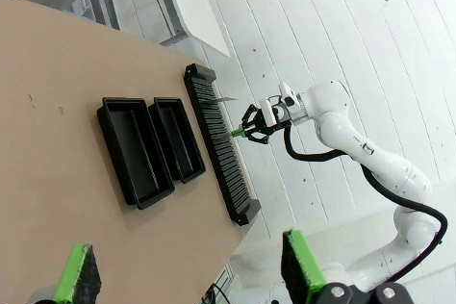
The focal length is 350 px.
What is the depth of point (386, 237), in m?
1.839
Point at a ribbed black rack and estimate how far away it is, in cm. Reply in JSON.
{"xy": [243, 207], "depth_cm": 99.8}
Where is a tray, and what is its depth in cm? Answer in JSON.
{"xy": [135, 149], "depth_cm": 63.1}
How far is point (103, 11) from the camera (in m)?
2.514
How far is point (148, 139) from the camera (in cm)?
66.4
